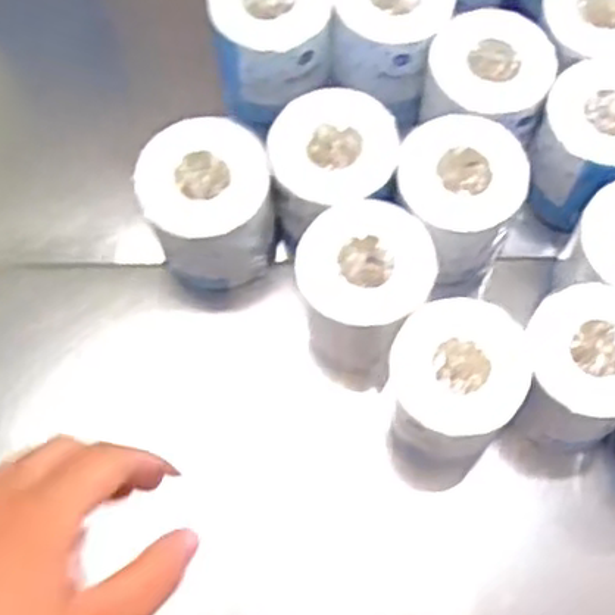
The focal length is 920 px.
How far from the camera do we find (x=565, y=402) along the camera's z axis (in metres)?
0.634

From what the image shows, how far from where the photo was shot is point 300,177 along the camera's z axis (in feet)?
2.290

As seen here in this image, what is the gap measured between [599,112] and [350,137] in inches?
7.74

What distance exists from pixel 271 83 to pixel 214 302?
19.3 cm

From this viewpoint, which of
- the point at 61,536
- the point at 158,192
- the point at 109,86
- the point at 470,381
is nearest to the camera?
the point at 61,536

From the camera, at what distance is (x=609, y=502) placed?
735 mm

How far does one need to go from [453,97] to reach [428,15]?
0.275ft

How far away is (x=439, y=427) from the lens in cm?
63.0

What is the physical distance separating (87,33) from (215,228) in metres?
0.454

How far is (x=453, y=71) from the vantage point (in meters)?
0.731

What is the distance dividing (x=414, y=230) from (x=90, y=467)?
38.7 cm

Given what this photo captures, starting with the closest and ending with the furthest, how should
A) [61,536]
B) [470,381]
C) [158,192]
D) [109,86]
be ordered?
[61,536]
[470,381]
[158,192]
[109,86]

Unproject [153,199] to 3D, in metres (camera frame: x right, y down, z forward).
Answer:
(-0.114, -0.080, 0.696)

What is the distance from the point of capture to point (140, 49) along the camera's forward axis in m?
1.056

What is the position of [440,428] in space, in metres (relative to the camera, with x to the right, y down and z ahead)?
(0.092, 0.084, 0.630)

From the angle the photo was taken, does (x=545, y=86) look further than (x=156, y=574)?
Yes

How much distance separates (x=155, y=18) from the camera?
1050 mm

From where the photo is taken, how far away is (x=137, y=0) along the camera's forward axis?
1.038m

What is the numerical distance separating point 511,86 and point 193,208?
26.6 cm

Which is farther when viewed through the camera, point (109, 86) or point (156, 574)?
point (109, 86)

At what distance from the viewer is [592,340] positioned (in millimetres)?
646

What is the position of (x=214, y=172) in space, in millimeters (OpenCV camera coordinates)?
(-70, -101, 702)

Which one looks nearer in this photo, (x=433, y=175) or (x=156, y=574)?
(x=156, y=574)
